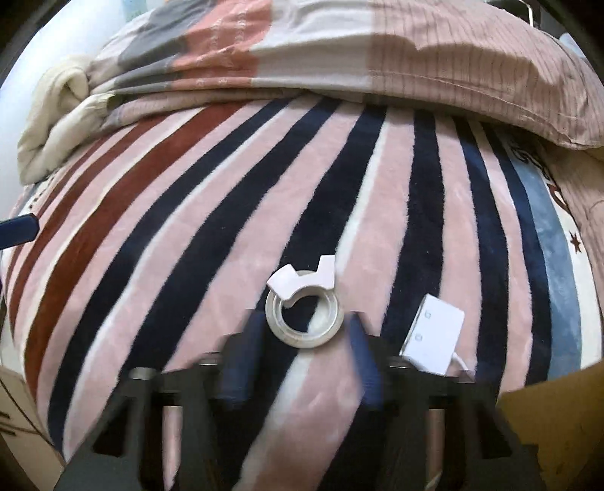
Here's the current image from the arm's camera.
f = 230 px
What depth would a depth sensor at the camera report for the small white adapter box at pixel [434, 340]? Use cm. Answer in JSON.
Answer: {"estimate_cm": 10.2}
distance pixel [265, 74] and the white dispenser clip at pixel [304, 317]
Use cm. Answer in JSON.
Answer: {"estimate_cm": 32.2}
How much is the distance from the striped blanket at pixel [189, 246] to the small white adapter box at pixel [434, 340]? Use cm. Answer in JSON.
Answer: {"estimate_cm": 16.9}
Depth estimate for the striped blanket at pixel [189, 246], please. Use cm. Answer in JSON.
Answer: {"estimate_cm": 15.6}
Under 50 cm from the camera, pixel [175, 161]? Answer in JSON.
Answer: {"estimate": true}
How far does the camera sit from the white dispenser clip at pixel [304, 317]? Use cm. Answer in JSON.
Answer: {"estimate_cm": 12.7}
Pixel [175, 161] from pixel [147, 222], distance? Use cm. Answer in JSON.
Answer: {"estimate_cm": 9.1}
Estimate depth: pixel [265, 74]. Use cm. Answer in JSON.
Answer: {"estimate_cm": 25.1}
